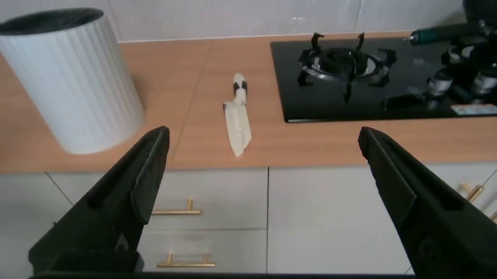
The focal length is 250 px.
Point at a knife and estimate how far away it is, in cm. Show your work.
Position in the image: (235, 108)
Endpoints: (225, 115), (246, 113)
Span in the image = sqrt((246 - 225)**2 + (115 - 113)**2) = 21 px
True span ~ 3.9 cm
Distance from the camera = focal length * true span / span in the image = 250 * 3.9 / 21 = 46.4 cm
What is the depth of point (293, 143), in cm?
42.1
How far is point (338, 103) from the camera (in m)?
0.50
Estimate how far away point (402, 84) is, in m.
0.54
